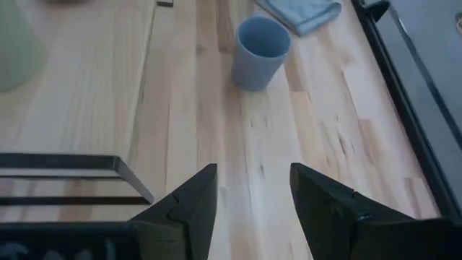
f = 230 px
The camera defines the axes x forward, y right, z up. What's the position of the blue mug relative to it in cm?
(39.9, 5.2, 16.2)

